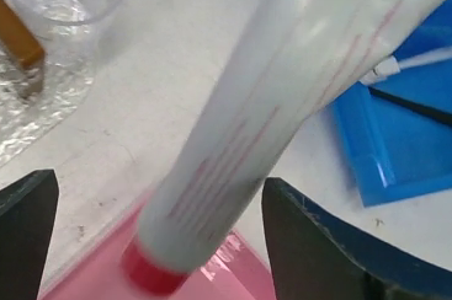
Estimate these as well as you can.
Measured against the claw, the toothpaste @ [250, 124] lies right.
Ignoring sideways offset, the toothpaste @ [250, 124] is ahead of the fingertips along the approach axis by 9 mm.
